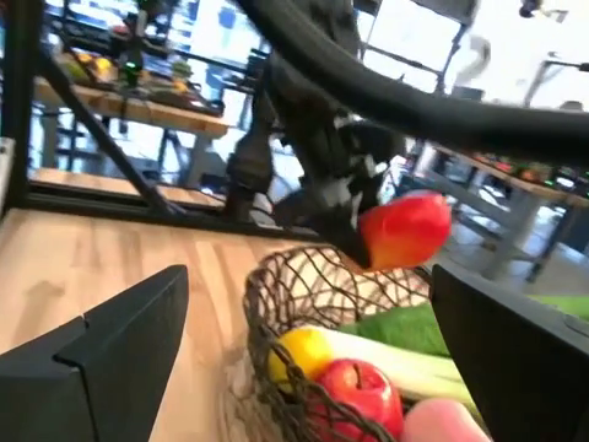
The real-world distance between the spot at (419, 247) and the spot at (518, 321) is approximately 28.2 cm.
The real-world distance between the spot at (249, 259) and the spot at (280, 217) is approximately 34.2 cm.
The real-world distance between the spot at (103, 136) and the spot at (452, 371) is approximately 54.9 cm.
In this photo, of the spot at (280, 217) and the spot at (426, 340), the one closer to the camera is the spot at (280, 217).
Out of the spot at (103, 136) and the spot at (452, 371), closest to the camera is the spot at (452, 371).
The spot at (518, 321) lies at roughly 7.6 cm from the camera.
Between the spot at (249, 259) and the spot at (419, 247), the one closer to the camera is the spot at (419, 247).
